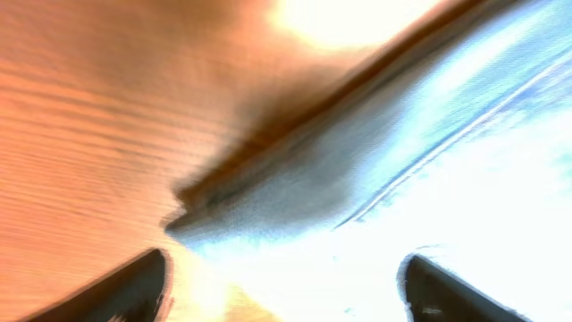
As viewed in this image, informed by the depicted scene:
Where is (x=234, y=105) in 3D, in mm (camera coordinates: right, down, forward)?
(-24, -25, 130)

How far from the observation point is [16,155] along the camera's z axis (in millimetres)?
138

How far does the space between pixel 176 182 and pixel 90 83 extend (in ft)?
0.194

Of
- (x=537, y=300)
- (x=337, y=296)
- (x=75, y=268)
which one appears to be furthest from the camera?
(x=537, y=300)

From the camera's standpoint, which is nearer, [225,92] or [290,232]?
[225,92]

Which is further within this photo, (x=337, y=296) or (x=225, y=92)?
(x=337, y=296)

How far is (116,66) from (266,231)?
0.110 m

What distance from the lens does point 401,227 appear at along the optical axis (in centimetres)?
17.9

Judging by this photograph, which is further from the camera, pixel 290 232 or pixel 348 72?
pixel 290 232

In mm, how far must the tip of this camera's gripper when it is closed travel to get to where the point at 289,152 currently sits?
61

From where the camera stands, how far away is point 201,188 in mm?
155

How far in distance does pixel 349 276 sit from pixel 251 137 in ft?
0.420

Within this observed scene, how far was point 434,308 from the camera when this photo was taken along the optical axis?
0.242 feet

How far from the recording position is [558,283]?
22.6 centimetres

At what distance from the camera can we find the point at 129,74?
12.0 centimetres

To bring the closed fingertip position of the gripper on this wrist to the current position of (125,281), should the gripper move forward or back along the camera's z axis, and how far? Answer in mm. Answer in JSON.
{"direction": "back", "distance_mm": 26}

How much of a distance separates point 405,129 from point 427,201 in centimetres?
5.5

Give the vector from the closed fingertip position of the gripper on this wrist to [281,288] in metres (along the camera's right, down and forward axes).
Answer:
(-0.003, 0.057, 0.111)

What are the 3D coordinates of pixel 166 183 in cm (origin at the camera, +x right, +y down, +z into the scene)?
(-6.3, 1.2, 15.2)

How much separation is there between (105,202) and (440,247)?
0.206 meters

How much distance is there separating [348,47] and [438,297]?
0.309 ft

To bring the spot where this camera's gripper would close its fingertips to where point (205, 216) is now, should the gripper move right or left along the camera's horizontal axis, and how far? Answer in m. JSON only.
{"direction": "left", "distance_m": 0.045}

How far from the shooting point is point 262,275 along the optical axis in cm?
19.6

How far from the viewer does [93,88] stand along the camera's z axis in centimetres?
12.2

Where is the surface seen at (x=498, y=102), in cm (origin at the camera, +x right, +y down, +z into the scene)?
(9.9, -2.8, 13.4)

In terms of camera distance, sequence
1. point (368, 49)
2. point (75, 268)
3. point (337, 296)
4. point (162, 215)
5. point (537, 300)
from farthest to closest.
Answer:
1. point (537, 300)
2. point (337, 296)
3. point (75, 268)
4. point (162, 215)
5. point (368, 49)

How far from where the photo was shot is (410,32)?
117 millimetres
